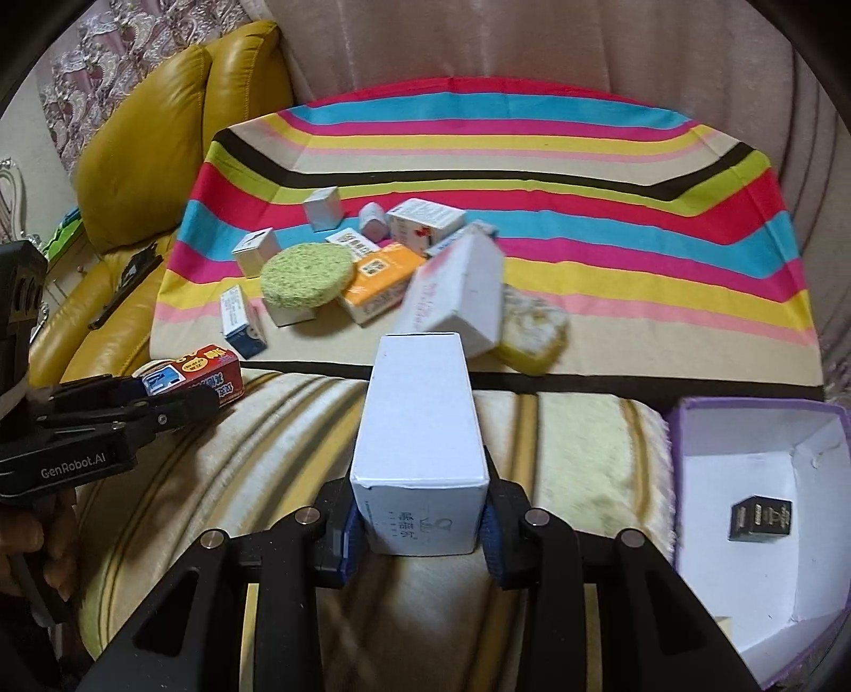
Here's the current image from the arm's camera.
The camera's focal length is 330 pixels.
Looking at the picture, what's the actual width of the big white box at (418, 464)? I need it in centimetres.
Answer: 3.7
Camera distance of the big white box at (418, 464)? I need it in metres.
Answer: 0.086
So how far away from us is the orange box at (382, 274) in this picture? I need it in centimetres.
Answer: 25.2
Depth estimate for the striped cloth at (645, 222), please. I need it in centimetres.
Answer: 31.6
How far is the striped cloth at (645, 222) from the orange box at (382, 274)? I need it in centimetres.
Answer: 34.4
